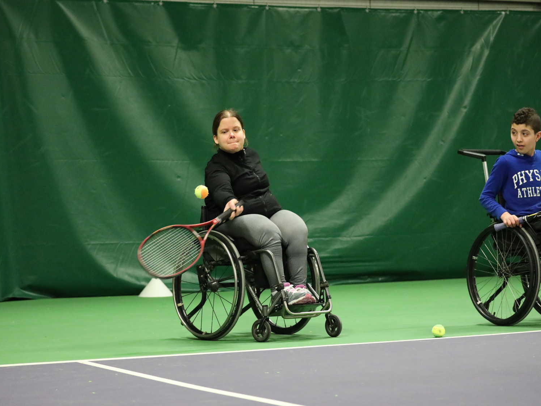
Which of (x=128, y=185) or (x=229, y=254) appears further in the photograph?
(x=128, y=185)

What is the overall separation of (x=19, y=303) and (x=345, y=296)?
6.91ft

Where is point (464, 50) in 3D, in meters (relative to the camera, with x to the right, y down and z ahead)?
(1.49, -1.17, 11.05)

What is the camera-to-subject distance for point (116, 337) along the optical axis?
6.64m

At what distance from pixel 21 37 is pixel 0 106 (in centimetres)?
48

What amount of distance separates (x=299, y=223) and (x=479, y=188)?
5.04 meters

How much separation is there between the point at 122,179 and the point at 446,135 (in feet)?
8.59

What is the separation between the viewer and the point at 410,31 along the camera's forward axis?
35.7 ft

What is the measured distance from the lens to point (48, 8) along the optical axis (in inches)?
376

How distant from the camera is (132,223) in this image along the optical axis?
32.5ft

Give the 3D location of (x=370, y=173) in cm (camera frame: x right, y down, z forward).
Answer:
(75, -22, 1074)

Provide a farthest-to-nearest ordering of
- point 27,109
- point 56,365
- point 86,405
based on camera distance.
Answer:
point 27,109 > point 56,365 > point 86,405

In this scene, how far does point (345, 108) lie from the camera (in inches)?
420

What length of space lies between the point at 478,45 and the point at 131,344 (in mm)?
5671

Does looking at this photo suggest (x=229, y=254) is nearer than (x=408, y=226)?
Yes

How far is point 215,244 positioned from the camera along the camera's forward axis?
20.4ft

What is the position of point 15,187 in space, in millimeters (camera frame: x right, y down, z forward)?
(-1678, -104, 9460)

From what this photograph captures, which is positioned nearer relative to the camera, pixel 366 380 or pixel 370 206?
pixel 366 380

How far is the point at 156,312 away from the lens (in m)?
8.31

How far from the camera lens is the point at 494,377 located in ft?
14.5

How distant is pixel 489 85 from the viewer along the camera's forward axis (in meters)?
11.1

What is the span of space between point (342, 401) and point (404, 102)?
280 inches

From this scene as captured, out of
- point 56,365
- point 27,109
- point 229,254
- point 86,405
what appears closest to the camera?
point 86,405
